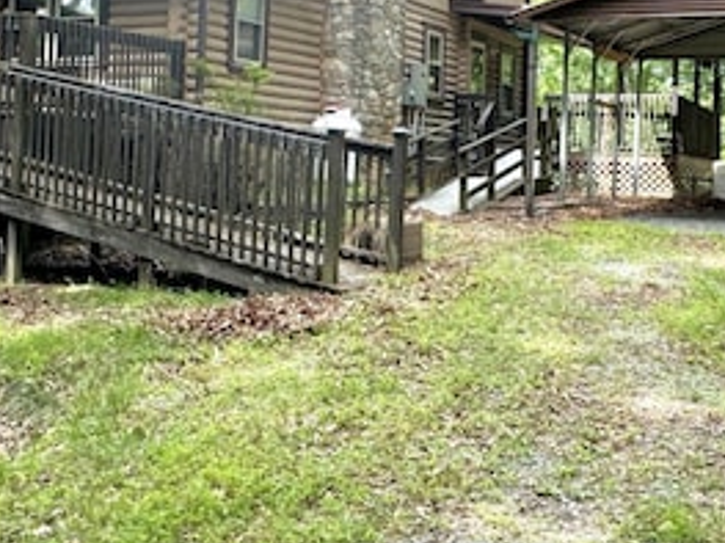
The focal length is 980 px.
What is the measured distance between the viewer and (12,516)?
193 inches

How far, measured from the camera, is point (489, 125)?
19899 mm

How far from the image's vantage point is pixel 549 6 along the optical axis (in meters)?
14.5

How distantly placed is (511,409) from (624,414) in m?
0.60

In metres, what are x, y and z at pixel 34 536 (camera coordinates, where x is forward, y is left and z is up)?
(4.70, 1.58, -1.26)

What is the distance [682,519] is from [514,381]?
181 cm

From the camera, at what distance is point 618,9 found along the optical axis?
14260mm

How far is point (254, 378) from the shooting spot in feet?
20.8

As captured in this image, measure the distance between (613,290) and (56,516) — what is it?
537 centimetres

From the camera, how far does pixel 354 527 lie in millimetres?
4530

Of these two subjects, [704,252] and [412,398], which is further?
[704,252]

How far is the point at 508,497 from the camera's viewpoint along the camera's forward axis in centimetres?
485

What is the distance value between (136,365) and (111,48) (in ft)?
18.0

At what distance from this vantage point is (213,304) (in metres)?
8.07

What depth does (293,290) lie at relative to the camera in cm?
816

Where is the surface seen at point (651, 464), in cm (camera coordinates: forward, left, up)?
(520, -136, -90)

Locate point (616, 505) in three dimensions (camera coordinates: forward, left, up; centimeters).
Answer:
(477, -109, -101)

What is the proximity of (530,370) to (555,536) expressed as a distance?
6.84 ft

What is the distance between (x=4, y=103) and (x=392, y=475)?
6.14 meters
